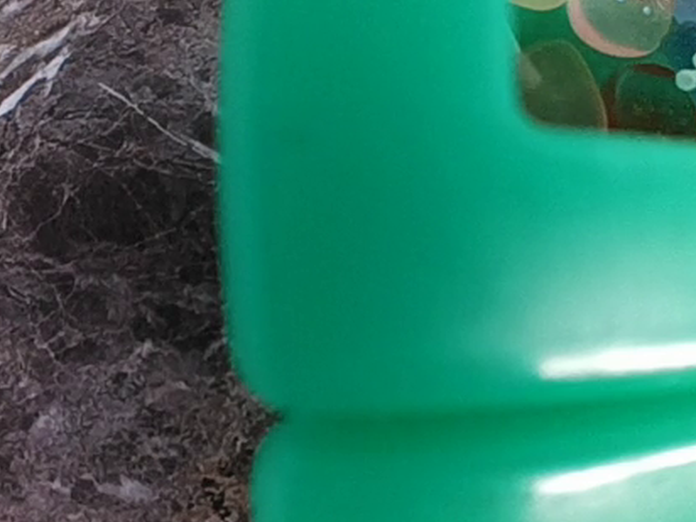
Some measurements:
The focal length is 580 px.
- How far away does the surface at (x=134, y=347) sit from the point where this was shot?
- about 0.139 meters
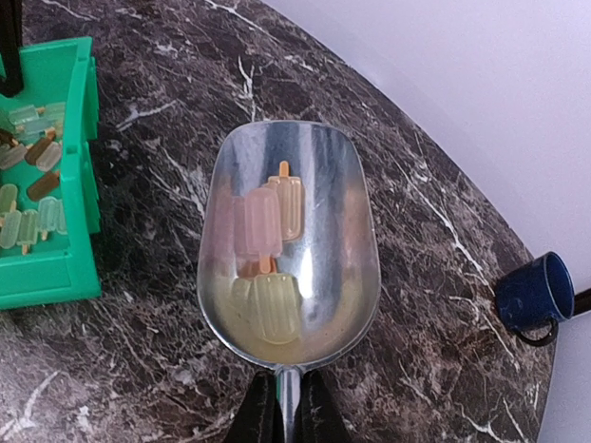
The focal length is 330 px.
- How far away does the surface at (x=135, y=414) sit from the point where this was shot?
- about 0.172 meters
